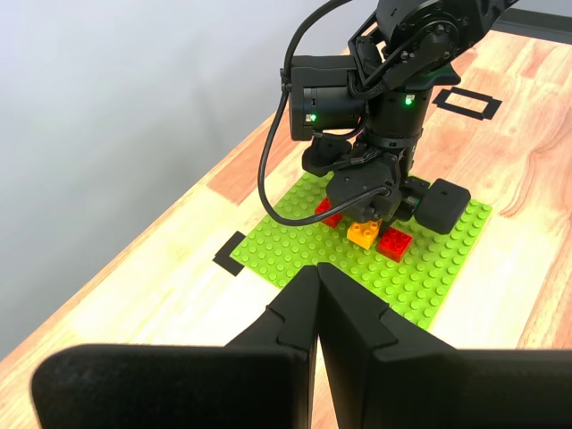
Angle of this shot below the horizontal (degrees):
52
